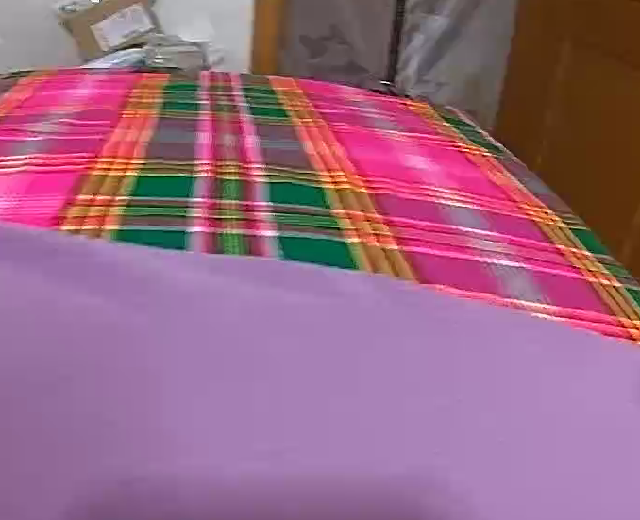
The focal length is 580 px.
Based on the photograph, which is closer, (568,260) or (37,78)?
(568,260)

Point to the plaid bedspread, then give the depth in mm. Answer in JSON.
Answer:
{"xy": [288, 173], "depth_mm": 362}

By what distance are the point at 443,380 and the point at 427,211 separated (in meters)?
0.17

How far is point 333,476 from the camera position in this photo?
14.7cm

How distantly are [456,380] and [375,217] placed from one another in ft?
0.49

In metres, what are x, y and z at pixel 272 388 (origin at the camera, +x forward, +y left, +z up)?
(0.168, 0.014, -0.038)

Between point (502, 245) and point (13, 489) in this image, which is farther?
point (502, 245)

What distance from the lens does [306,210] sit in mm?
312

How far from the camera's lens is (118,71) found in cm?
62.1

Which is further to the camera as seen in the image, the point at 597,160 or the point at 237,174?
the point at 597,160

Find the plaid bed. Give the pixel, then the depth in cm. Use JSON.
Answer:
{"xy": [336, 173], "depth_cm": 37.8}

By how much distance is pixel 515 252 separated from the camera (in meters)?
0.32

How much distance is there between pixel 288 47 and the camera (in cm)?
170.1

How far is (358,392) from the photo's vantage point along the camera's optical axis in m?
0.17

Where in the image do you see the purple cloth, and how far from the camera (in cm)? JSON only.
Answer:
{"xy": [98, 409], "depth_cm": 14.8}

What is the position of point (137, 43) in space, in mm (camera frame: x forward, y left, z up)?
(1236, 385, 519)

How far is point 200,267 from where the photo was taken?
0.21 metres

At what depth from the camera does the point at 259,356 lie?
177 millimetres

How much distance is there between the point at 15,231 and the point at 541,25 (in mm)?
1736

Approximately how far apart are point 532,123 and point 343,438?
1.68 m
